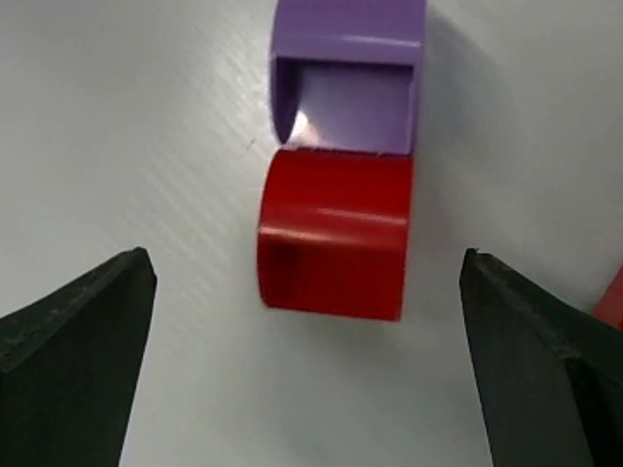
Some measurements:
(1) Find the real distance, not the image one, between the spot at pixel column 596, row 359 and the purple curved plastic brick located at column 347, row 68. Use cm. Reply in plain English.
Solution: I get 9.2 cm.
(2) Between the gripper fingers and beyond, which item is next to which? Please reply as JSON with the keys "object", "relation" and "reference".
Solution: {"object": "red curved plastic piece", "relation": "next to", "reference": "purple curved plastic piece"}
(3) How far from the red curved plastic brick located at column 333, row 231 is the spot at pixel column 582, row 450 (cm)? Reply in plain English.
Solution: roughly 7.6 cm
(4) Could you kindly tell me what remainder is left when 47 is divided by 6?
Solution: The remainder is 5.
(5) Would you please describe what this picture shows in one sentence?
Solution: A red curved plastic piece and a purple one sit together on a pale surface, with two dark gripper fingers at the lower left and right.
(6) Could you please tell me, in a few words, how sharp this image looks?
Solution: Slightly soft and blurry
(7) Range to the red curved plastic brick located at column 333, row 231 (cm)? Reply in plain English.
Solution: The red curved plastic brick located at column 333, row 231 sits about 14.8 cm away.
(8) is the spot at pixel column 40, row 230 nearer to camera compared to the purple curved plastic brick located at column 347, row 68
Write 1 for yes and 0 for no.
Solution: 0
